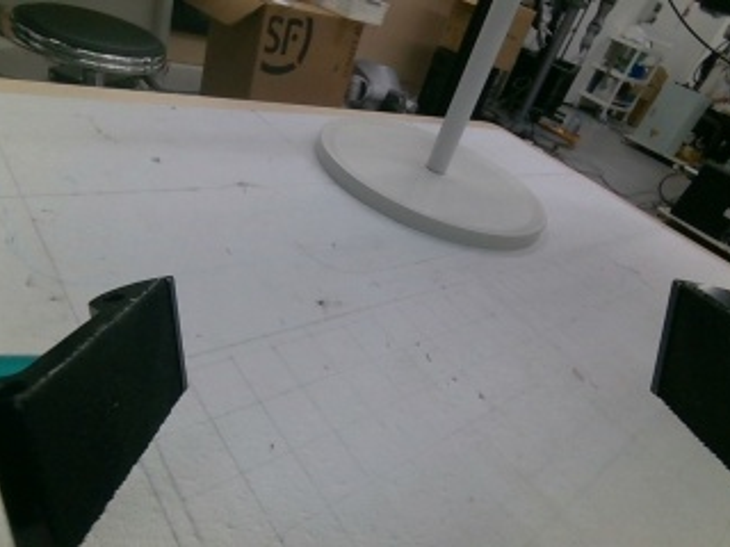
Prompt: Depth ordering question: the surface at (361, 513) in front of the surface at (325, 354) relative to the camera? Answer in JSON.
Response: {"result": true}

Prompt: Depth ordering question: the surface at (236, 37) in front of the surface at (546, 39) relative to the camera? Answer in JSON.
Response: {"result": true}

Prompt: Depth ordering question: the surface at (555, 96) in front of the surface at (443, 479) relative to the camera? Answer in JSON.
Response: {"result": false}

